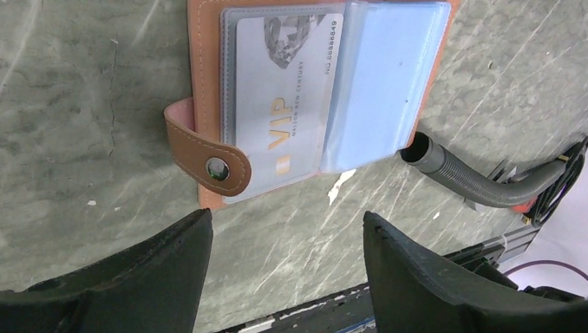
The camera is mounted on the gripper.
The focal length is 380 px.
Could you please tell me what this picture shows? It shows an open brown card holder with a VIP card in a clear sleeve, lying on a grey surface in front of two dark gripper fingers.
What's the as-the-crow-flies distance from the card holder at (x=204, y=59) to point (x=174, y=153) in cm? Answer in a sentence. distance from the card holder at (x=204, y=59) to point (x=174, y=153) is roughly 3.9 centimeters
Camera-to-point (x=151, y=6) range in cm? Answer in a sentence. The z-distance from the camera to point (x=151, y=6) is 13.3 centimeters.
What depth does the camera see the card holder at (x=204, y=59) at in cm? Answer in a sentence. From the look of it, the card holder at (x=204, y=59) is 14.8 centimeters from the camera.
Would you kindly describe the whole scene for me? An open brown card holder with clear sleeves and a snap strap lies on a mottled grey surface, and a pale card marked VIP is visible inside it. Two dark gripper fingers reach in from the bottom of the view. A dark ribbed hose and some cables are on the right side.
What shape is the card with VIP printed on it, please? It is rectangular.
